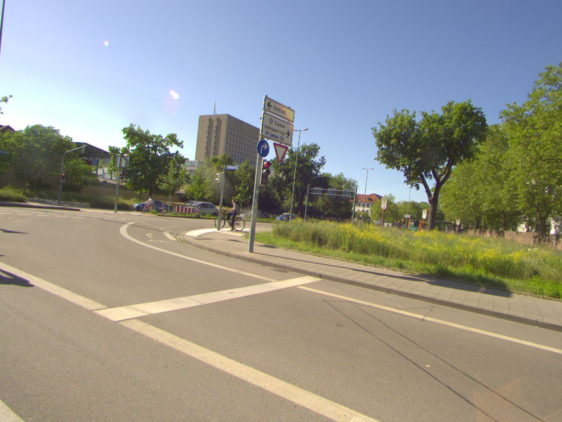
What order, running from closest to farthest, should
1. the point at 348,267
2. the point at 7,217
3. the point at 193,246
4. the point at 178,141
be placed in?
the point at 348,267
the point at 193,246
the point at 7,217
the point at 178,141

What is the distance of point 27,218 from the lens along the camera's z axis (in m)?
15.1

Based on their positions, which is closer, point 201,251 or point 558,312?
point 558,312

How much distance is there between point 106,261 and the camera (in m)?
8.20

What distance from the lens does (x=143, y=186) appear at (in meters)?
50.5

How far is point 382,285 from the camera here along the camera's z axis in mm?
8921

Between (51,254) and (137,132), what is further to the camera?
(137,132)

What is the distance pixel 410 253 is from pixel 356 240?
7.11 ft

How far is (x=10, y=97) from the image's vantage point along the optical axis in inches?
2253

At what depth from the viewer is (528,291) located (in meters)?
9.43

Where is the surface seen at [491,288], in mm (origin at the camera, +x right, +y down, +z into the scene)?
(6104, 2155, 9818)

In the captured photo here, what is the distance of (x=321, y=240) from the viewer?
601 inches

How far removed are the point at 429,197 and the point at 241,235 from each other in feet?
52.6

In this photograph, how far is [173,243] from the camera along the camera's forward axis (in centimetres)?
1334

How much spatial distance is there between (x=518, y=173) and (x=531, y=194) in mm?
9866

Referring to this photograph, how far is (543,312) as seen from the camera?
7.59 metres

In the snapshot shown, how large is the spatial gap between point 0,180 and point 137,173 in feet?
54.9

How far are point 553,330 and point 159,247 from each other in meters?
11.0

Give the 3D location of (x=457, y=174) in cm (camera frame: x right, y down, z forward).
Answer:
(2492, -490, 4841)

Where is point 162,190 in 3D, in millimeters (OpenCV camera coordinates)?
(-15558, -2617, 46185)

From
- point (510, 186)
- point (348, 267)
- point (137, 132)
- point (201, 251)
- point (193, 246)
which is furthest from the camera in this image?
point (137, 132)

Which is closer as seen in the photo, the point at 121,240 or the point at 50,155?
the point at 121,240

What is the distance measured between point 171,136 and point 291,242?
4572cm
